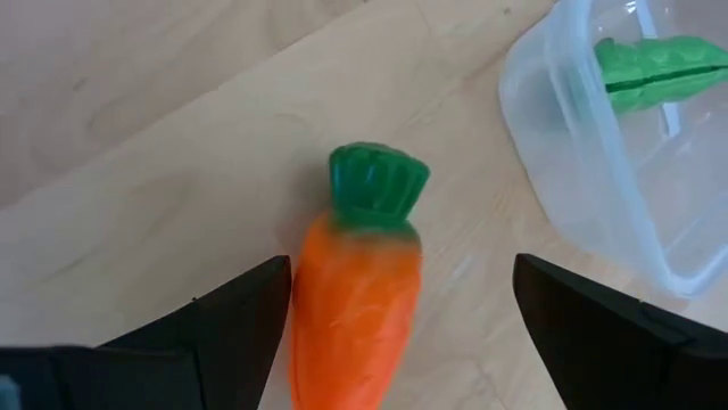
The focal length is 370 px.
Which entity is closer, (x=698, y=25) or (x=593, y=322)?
(x=593, y=322)

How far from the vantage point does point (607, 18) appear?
0.651 feet

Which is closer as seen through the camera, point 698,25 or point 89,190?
point 89,190

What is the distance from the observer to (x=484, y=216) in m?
0.163

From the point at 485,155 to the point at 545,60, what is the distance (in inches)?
2.04

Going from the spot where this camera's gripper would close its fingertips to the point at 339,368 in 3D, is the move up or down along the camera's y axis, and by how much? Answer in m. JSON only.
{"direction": "down", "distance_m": 0.026}

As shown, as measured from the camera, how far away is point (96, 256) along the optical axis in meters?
0.106

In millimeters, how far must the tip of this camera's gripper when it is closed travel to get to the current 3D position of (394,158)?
33

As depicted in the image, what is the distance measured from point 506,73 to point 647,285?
6.14 inches

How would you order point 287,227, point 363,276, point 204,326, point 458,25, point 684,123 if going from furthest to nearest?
point 684,123
point 458,25
point 287,227
point 363,276
point 204,326

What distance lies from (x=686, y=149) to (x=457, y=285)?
190 mm

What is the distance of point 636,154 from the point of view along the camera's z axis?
207mm

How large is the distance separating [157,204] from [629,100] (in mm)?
197

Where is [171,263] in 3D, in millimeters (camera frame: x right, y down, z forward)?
(-60, 18, 114)

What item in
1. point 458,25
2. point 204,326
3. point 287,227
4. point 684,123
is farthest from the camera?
point 684,123

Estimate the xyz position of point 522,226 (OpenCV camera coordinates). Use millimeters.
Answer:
(74, 9, 173)

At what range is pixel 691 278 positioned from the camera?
138 millimetres

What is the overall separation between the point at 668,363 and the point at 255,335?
76 millimetres

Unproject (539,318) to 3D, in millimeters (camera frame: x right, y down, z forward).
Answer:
(43, 28, 91)

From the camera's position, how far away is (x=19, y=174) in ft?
0.326

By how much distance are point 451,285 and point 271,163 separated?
89 mm

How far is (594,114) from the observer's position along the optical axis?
0.116 meters

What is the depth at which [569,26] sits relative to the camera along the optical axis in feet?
0.368

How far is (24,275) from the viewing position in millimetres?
99

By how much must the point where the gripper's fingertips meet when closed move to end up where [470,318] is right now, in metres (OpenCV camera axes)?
(0.035, 0.030, 0.050)

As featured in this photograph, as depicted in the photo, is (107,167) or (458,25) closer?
(107,167)

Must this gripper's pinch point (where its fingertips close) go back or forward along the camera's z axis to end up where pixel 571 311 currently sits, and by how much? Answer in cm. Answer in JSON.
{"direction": "back", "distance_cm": 3.0}
